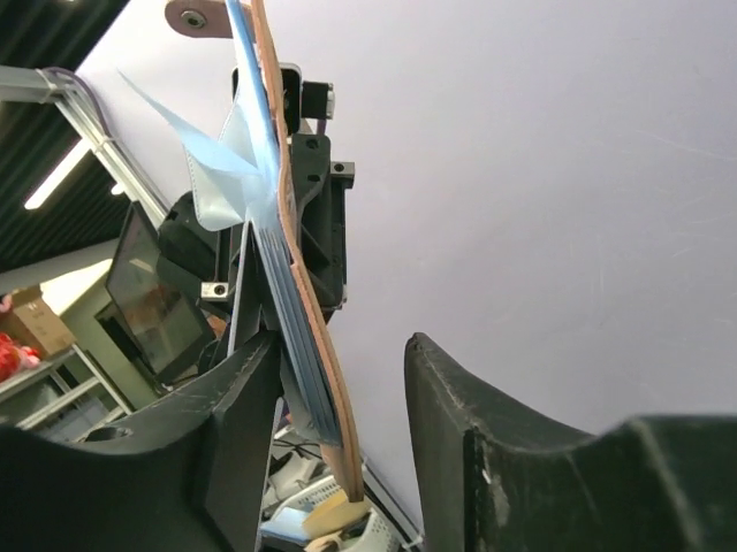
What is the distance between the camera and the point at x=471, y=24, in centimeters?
Looks like 57.0 cm.
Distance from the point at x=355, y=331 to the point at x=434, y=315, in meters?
I get 0.119 m.
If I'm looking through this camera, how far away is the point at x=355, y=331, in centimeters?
It's 72.6 cm away.
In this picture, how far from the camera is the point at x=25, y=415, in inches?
I'd say 138.7 in.
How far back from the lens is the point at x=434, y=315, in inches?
That's 27.1 in.
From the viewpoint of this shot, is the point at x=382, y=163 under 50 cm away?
No.
